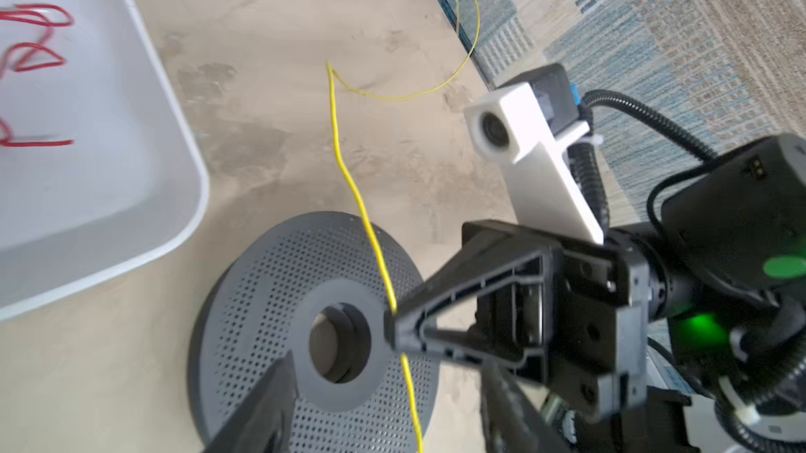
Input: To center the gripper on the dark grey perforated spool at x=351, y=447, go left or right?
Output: left
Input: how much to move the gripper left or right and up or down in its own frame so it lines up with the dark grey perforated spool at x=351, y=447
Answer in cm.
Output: left 2.4, down 18.3
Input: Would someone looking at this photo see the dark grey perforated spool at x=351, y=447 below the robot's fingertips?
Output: yes
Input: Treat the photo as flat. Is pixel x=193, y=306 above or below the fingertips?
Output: above
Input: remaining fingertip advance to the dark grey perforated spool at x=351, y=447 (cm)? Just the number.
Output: 8.1
